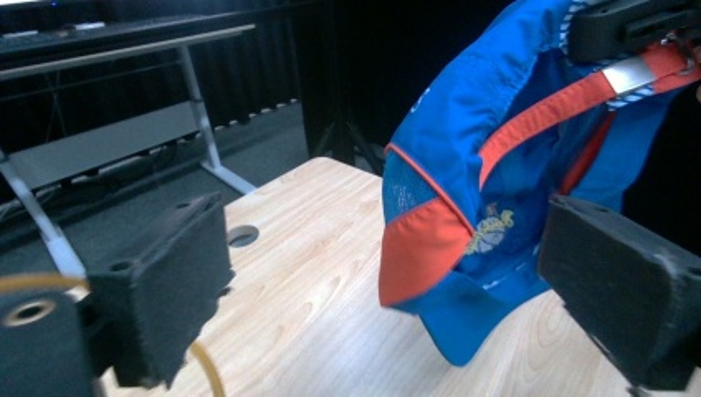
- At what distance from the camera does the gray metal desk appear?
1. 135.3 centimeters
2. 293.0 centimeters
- 1.
